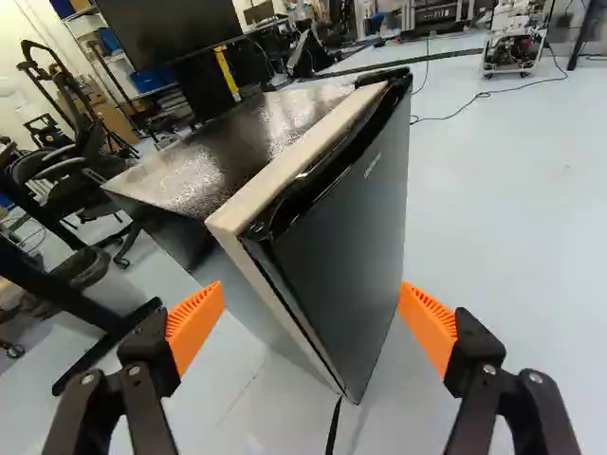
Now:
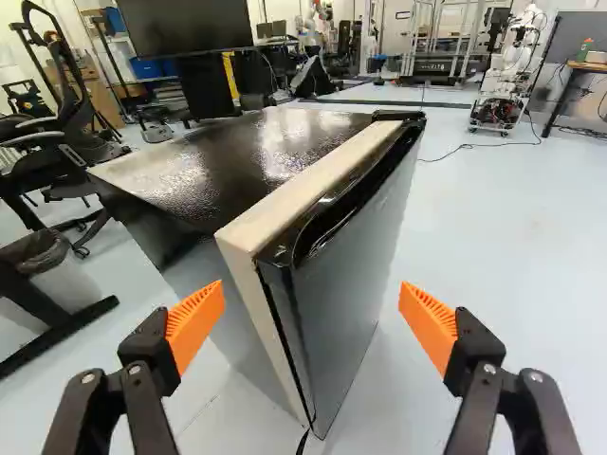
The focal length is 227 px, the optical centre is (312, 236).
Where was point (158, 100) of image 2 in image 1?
[164, 110]
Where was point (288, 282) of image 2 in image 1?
[270, 254]
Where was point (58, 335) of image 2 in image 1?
[114, 338]
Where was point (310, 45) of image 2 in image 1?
[301, 20]
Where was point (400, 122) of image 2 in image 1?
[384, 83]
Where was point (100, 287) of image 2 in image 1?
[143, 291]
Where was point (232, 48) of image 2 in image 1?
[223, 42]
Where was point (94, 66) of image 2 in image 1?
[100, 89]
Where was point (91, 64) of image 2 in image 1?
[97, 88]
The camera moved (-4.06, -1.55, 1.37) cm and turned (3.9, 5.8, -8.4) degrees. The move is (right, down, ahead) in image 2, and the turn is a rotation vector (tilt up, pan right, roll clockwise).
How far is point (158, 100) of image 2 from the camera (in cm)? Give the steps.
Match in image 1: (164, 110)
Lens distortion: small
Without the rotation = (164, 110) rotated by (-3.9, -5.8, 8.4) degrees = (156, 99)
Shift in x = 156 − 158 = -2 px, too small to triangulate
Depth by eye ≈ 410.1 cm
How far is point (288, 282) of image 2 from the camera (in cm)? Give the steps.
Match in image 1: (270, 254)
Lens distortion: small
Without the rotation = (270, 254) rotated by (-3.9, -5.8, 8.4) degrees = (242, 262)
Shift in x = 242 − 288 = -46 px
Pixels from centre = 242 − 312 = -70 px
Depth = (focal length × move right − pixels from centre × move ahead) / shift = (227 × (-4.06) − (-70) × 1.37) / (-46) = (-921.62 − (-95.9)) / (-46) = -825.72 / (-46) = 18.0 cm
